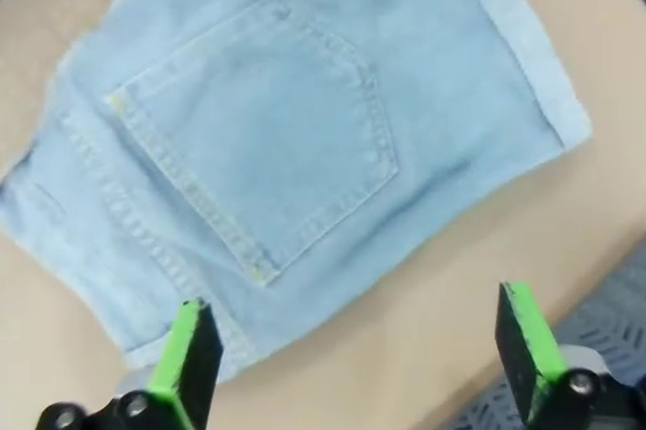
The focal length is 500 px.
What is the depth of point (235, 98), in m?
0.249
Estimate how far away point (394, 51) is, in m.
0.265
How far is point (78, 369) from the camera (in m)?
0.281
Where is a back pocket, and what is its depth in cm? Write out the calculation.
Position in the image: (260, 118)
Endpoints: (197, 38), (346, 214)
Apparent size = √((346 − 197)² + (214 − 38)²) = 231 px
True size ≈ 12.2 cm
Depth = focal length × true size / apparent size = 500 × 12.2 / 231 = 26.4 cm
